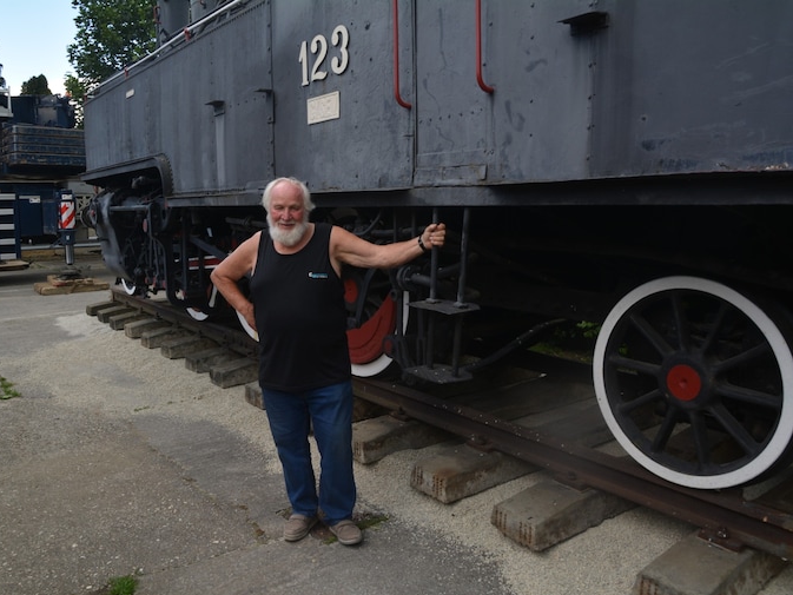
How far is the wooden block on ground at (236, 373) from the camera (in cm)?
584.4
